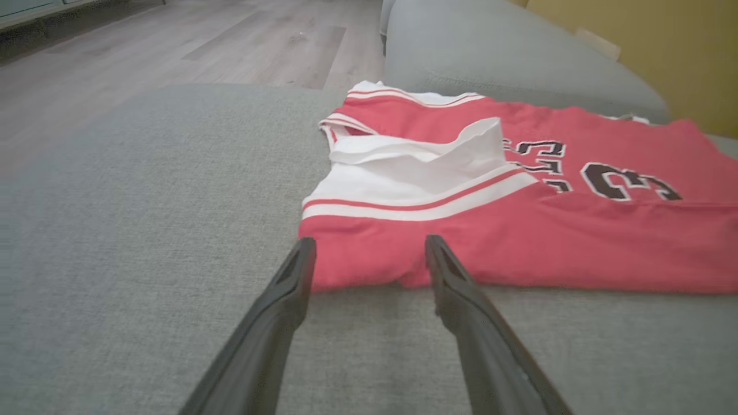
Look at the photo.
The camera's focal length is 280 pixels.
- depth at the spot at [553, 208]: 6.9in
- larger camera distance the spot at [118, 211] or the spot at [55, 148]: The spot at [55, 148]
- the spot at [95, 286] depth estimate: 5.5in
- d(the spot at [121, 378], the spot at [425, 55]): 25.6in
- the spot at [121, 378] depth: 4.4in
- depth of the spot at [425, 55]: 22.5in
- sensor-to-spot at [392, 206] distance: 6.6in
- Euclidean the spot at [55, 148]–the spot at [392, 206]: 11.8in
